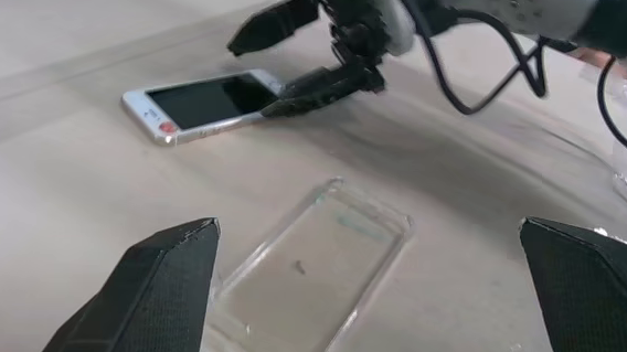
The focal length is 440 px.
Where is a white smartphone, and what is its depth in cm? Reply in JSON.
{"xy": [179, 113], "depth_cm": 28.6}
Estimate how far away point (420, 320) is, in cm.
21.1
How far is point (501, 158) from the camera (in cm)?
34.9
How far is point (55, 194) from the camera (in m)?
0.21
